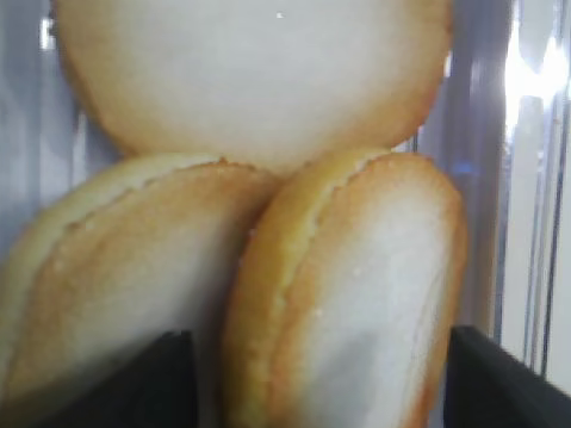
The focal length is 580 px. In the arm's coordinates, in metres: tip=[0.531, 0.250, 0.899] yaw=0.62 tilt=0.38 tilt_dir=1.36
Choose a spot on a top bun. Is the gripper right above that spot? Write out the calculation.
Top bun: at (271, 84)
Where the gripper would land: (320, 393)
Gap right in the image ≈ -0.002 m
Gap up in the image ≈ 0.068 m
Image right, in the arm's axes = (cos(yaw), sin(yaw)) = (cos(0.62), sin(0.62)) = (0.814, 0.581)
Image up, in the arm's axes = (-sin(yaw), cos(yaw)) = (-0.581, 0.814)
Move = gap right × image right + gap up × image up = -0.002 × (0.814, 0.581) + 0.068 × (-0.581, 0.814) = (-0.041, 0.054) m
New position = tip + move = (0.531, 0.250) + (-0.041, 0.054) = (0.490, 0.304) m
Distance to move = √((-0.041)² + 0.054²) = 0.068 m
Lined up (within 0.02 m)? 0.068 ≥ 0.02, so no
